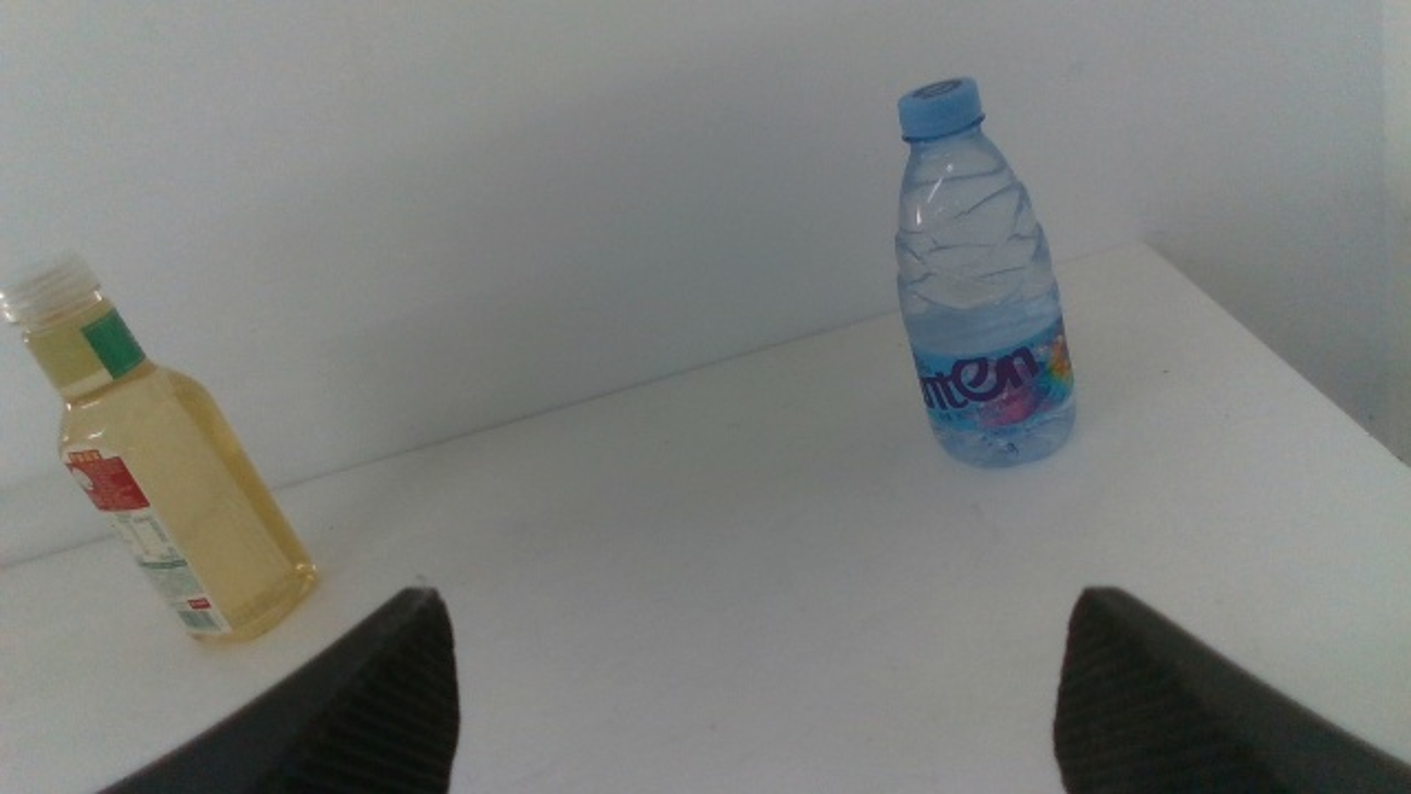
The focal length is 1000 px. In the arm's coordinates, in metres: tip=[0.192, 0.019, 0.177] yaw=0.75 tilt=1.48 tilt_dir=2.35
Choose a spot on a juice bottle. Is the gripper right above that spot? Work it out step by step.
Juice bottle: at (166, 475)
Where the gripper would land: below the image
Offset right in the image ~ -0.299 m
Offset up in the image ~ 0.321 m
Image right, in the arm's axes = (cos(yaw), sin(yaw)) = (cos(0.75), sin(0.75)) = (0.732, 0.682)
Image up, in the arm's axes = (-sin(yaw), cos(yaw)) = (-0.682, 0.732)
Move = offset right * image right + offset up * image up = -0.299 * (0.732, 0.682) + 0.321 * (-0.682, 0.732) = (-0.438, 0.031) m
Goal = tip + move = (0.192, 0.019) + (-0.438, 0.031) = (-0.246, 0.050) m
Length of the move = sqrt((-0.438)**2 + 0.031**2) = 0.439 m
Lined up (within 0.02 m)? 0.439 >= 0.02, so no
